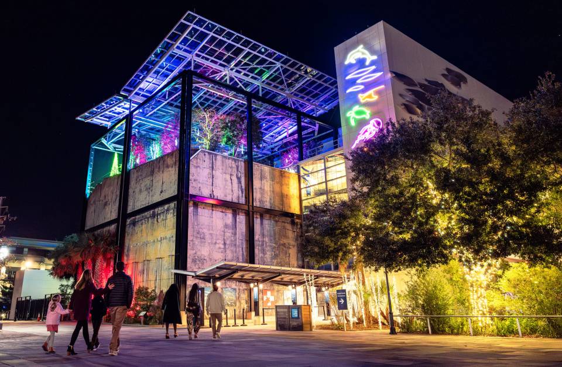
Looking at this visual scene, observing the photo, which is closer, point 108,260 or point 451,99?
point 451,99

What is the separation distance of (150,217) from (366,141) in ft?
65.6

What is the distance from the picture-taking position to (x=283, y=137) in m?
48.0

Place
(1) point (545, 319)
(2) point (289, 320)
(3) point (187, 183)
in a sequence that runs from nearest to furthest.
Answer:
1. (1) point (545, 319)
2. (2) point (289, 320)
3. (3) point (187, 183)

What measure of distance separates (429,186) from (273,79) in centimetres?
2598

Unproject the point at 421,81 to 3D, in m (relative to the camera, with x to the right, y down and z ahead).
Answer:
(11.02, -8.03, 31.94)

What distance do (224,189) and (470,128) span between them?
20.6 meters

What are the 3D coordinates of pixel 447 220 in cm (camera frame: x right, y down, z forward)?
(606, 133, 1480)

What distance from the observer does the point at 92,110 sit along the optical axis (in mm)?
40844

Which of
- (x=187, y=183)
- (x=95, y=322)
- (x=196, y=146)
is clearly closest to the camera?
(x=95, y=322)

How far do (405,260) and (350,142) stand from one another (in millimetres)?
16168

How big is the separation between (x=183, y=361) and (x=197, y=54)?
30586 millimetres

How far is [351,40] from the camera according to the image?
32.0 metres

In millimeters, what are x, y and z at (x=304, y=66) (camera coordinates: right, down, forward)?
(2115, -10418, 36250)

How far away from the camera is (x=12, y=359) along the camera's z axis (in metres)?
6.71

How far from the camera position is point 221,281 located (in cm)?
2895

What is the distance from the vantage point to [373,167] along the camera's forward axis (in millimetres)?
15922

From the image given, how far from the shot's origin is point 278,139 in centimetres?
4828

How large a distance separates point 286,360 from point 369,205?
11.5 meters

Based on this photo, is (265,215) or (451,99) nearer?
(451,99)

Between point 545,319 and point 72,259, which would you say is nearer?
point 545,319

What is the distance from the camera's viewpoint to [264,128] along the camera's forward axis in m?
45.3

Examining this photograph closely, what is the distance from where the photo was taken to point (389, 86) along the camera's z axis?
28.2m
